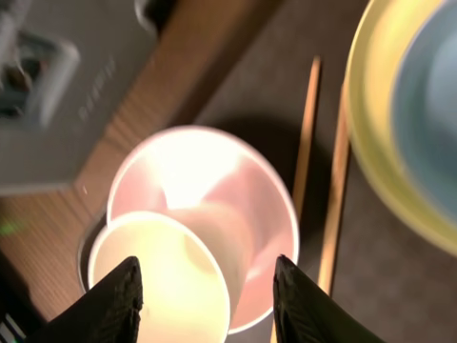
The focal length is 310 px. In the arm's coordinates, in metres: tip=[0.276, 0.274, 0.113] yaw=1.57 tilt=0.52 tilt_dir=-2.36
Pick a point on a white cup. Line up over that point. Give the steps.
White cup: at (216, 243)
Going straight down, the gripper lands at: (272, 212)
Gap right in the picture: about -0.012 m
Gap up in the picture: about -0.001 m
Picture right, in the arm's axes = (cos(yaw), sin(yaw)) = (cos(1.57), sin(1.57)) = (0.001, 1.000)
Picture up, in the arm's axes = (-sin(yaw), cos(yaw)) = (-1.000, 0.001)
Move = gap right * picture right + gap up * picture up = -0.012 * (0.001, 1.000) + (-0.001) * (-1.000, 0.001) = (0.001, -0.012) m
Goal = tip + move = (0.276, 0.274) + (0.001, -0.012) = (0.277, 0.262) m
Length of the move = sqrt(0.001^2 + (-0.012)^2) = 0.012 m
Lined up already (within 0.02 m)? 0.012 < 0.02, so yes
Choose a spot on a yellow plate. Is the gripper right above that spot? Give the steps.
Yellow plate: at (393, 19)
Going straight down, the gripper lands at: (272, 212)
Gap right in the picture: about 0.064 m
Gap up in the picture: about 0.112 m
Picture right, in the arm's axes = (cos(yaw), sin(yaw)) = (cos(1.57), sin(1.57)) = (0.001, 1.000)
Picture up, in the arm's axes = (-sin(yaw), cos(yaw)) = (-1.000, 0.001)
Move = gap right * picture right + gap up * picture up = 0.064 * (0.001, 1.000) + 0.112 * (-1.000, 0.001) = (-0.112, 0.064) m
Goal = tip + move = (0.276, 0.274) + (-0.112, 0.064) = (0.164, 0.338) m
Length of the move = sqrt((-0.112)^2 + 0.064^2) = 0.129 m
Lined up (within 0.02 m)? 0.129 >= 0.02, so no
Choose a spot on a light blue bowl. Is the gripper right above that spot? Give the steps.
Light blue bowl: at (452, 87)
Going straight down, the gripper lands at: (272, 212)
Gap right in the picture: about 0.095 m
Gap up in the picture: about 0.076 m
Picture right, in the arm's axes = (cos(yaw), sin(yaw)) = (cos(1.57), sin(1.57)) = (0.001, 1.000)
Picture up, in the arm's axes = (-sin(yaw), cos(yaw)) = (-1.000, 0.001)
Move = gap right * picture right + gap up * picture up = 0.095 * (0.001, 1.000) + 0.076 * (-1.000, 0.001) = (-0.076, 0.095) m
Goal = tip + move = (0.276, 0.274) + (-0.076, 0.095) = (0.200, 0.369) m
Length of the move = sqrt((-0.076)^2 + 0.095^2) = 0.122 m
Lined up (within 0.02 m)? 0.122 >= 0.02, so no
